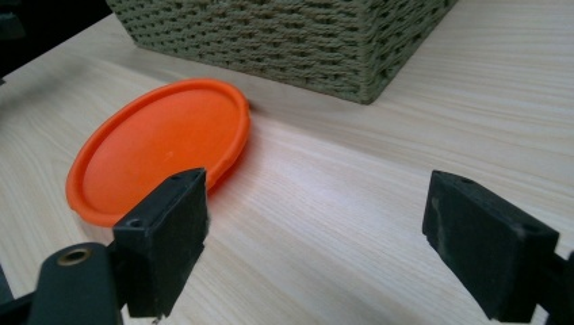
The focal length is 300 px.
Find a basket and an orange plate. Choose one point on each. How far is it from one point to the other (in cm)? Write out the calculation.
Basket: at (332, 46), depth ~ 20.5 cm
Orange plate: at (178, 132), depth ~ 25.6 cm
Offset across the image ~ 13.8 cm
Depth offset = 25.6 - 20.5 = 5.1 cm
Straight-line distance = sqrt(offset across the image**2 + depth offset**2) = sqrt(13.8**2 + 5.1**2) = 14.7 cm
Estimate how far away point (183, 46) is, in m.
0.342
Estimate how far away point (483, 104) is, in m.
0.196
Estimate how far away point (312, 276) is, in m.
0.153
